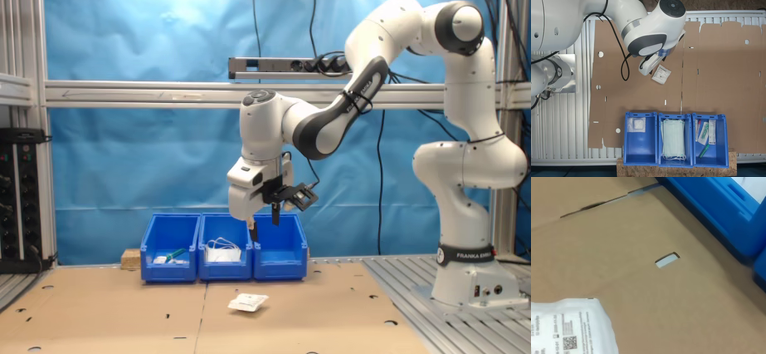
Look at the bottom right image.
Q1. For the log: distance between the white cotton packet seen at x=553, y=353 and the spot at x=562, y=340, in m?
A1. 0.010

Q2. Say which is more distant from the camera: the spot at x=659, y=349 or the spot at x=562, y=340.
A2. spot at x=659, y=349

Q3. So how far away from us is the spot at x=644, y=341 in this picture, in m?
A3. 0.320

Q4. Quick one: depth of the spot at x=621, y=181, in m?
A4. 0.423

